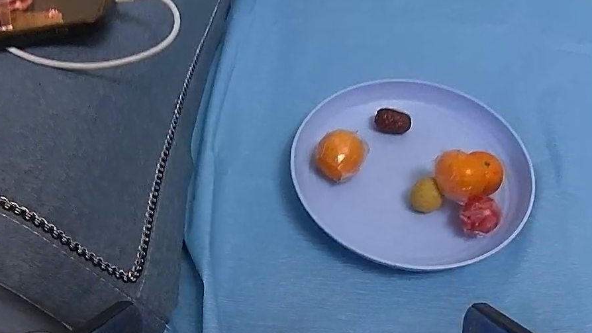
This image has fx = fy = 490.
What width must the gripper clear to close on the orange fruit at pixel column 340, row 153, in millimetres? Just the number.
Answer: 41
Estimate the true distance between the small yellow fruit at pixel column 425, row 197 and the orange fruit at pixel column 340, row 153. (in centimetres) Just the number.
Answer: 7.4
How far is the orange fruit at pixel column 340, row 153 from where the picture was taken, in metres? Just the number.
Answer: 0.384
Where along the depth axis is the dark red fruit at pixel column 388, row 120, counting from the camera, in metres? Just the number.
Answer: 0.426
